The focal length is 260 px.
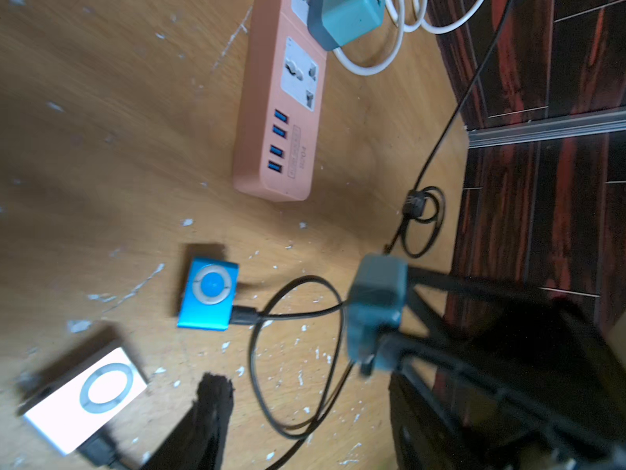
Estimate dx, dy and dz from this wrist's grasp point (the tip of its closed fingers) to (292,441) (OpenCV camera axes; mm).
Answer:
(-18, 133, 154)

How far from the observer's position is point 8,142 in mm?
103

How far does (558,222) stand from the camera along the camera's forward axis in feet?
1.971

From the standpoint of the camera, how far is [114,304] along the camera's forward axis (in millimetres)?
134

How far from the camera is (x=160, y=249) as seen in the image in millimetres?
149

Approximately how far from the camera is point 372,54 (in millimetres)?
307

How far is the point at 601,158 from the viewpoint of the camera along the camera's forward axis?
23.20 inches

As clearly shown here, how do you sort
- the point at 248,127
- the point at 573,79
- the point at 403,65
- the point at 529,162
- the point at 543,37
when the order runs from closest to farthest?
the point at 248,127, the point at 403,65, the point at 543,37, the point at 573,79, the point at 529,162

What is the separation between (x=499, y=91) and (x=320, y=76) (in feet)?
1.920

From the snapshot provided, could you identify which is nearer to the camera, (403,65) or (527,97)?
(403,65)

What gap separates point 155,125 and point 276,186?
0.075 meters

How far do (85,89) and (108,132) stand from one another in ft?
0.059

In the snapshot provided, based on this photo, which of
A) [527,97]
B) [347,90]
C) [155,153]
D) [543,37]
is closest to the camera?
[155,153]

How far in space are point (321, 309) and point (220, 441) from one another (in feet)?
0.642

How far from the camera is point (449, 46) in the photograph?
19.95 inches

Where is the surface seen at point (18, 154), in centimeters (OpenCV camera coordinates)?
(-12.2, -3.1, 10.5)

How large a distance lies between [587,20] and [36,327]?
28.23 inches

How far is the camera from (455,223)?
65.2 cm

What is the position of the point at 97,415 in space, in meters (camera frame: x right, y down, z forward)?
(-0.105, 0.082, 0.123)

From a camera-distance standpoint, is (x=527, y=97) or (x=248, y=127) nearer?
(x=248, y=127)

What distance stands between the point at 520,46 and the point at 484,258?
1.355 feet

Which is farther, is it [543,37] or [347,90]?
[543,37]

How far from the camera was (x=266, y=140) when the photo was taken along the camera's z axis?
166 mm

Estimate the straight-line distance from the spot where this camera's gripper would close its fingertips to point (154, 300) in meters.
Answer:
0.105

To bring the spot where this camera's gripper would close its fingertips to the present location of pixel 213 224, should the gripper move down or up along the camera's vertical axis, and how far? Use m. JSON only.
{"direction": "up", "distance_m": 0.058}

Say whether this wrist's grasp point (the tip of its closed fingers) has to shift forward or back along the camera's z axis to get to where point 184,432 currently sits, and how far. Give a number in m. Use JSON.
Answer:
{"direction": "back", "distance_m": 0.027}

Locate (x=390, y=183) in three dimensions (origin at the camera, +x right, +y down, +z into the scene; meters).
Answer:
(0.107, -0.067, 0.371)
